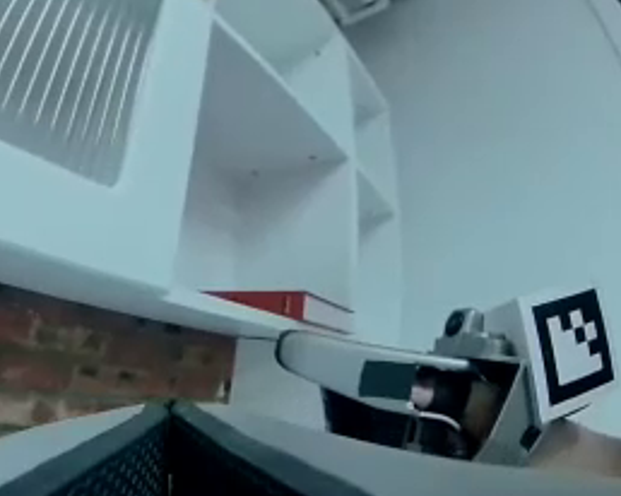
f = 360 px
For this image, determine the depth of the spot at pixel (472,145). (in inches)
48.4 inches
Determine the distance from the spot at pixel (350,251) to the spot at pixel (111,225). (in inches)
18.3 inches
What distance is the spot at pixel (350,251) from the camera at? (in inches)
24.8 inches
From the camera, how far is the spot at pixel (241,18)? (in inches)
26.5 inches
The spot at pixel (27,379) — depth? (in inches)
15.1 inches
Looking at this photo, what's the depth of the spot at pixel (111,225)? (in inches)
8.1 inches
Can you tell how far the spot at pixel (374,379) is from the camera? (in inches)
8.2 inches
Give the depth of the spot at pixel (326,374) relative to the camera. (in inches)
8.4 inches
